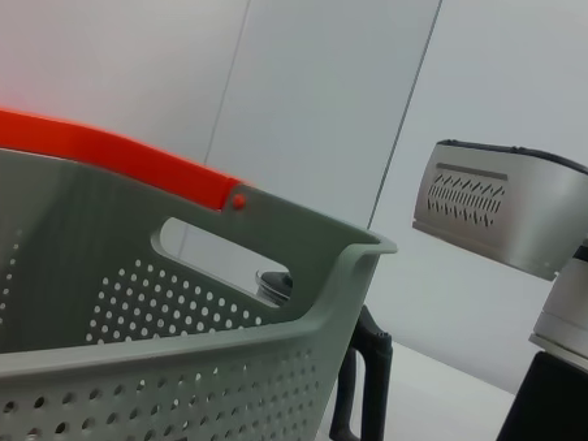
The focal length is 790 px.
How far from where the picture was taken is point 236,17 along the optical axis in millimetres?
641

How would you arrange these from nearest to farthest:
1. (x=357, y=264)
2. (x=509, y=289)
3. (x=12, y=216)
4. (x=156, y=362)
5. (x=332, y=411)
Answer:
(x=156, y=362) < (x=357, y=264) < (x=12, y=216) < (x=332, y=411) < (x=509, y=289)

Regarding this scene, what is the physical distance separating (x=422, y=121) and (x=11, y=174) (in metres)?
0.572

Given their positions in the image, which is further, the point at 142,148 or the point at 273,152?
the point at 273,152

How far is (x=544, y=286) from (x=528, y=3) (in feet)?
1.046

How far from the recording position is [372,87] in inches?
34.21

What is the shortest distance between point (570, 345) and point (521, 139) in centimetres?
57.8

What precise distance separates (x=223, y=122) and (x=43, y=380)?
0.463 m

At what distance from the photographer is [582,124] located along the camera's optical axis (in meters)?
0.874

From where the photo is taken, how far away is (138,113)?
23.26 inches

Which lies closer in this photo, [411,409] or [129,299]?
[129,299]

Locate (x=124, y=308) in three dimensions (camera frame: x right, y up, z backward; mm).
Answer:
(-111, -58, -519)

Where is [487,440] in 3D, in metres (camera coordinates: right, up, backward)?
(0.180, -0.206, -0.737)

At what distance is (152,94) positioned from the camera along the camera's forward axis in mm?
595

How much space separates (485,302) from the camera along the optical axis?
93.4 centimetres

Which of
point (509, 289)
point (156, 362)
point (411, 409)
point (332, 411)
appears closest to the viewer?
point (156, 362)

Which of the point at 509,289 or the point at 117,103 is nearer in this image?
the point at 117,103

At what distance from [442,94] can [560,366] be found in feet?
2.020

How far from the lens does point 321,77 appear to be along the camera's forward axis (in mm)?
779

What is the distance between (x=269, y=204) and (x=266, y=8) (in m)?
0.259

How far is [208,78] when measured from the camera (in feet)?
2.101

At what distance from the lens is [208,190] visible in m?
0.496

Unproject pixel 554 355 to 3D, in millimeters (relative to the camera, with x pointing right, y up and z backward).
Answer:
(121, -63, -366)
